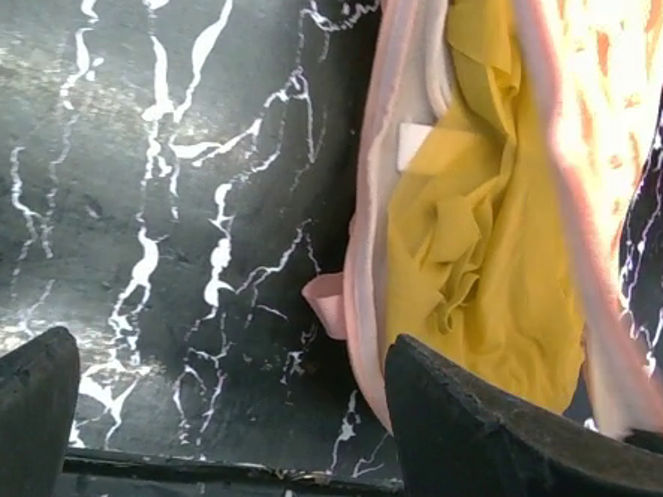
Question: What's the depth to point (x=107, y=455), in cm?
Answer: 25.5cm

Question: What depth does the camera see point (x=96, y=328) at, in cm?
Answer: 24.5cm

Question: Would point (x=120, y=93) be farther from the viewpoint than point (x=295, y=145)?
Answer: Nope

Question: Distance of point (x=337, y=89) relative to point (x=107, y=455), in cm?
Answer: 18.9cm

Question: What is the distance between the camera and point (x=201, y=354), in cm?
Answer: 27.4cm

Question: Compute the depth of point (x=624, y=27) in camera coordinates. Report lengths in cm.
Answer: 32.7cm

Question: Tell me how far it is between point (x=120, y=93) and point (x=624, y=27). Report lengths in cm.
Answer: 23.8cm

